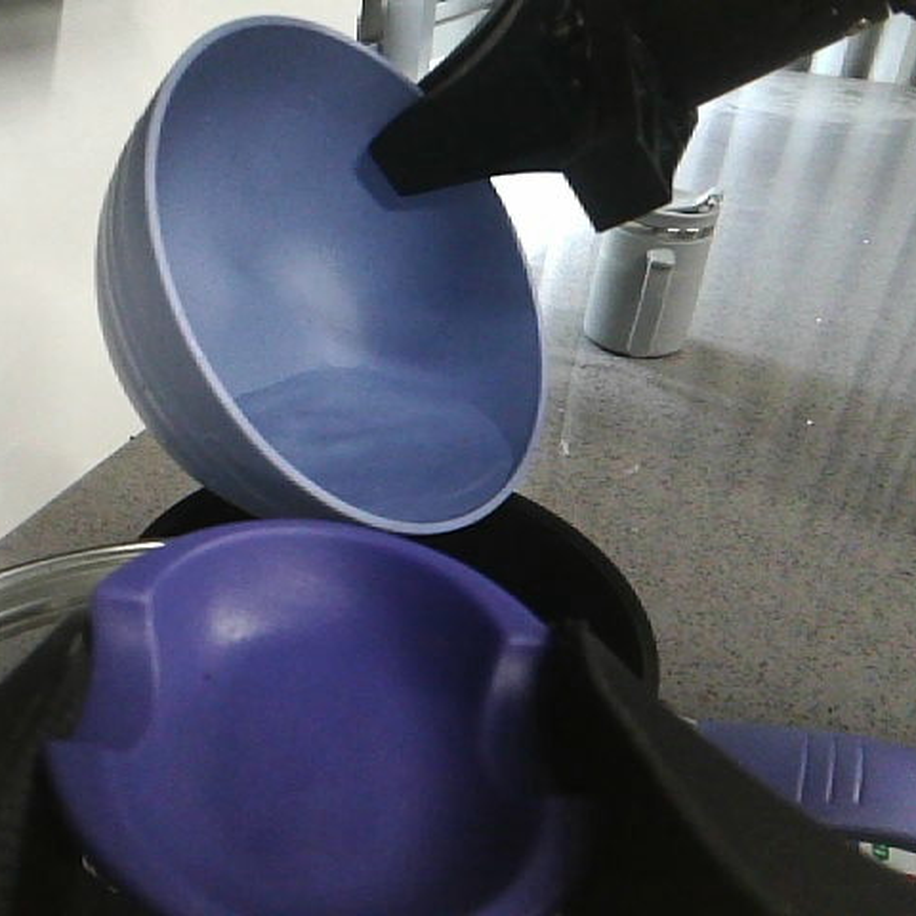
How far ahead of the fingertips is the light blue bowl at 323,338, measured along the gripper's pointing direction, in centimeters? Roughly is fine. Number only.
21
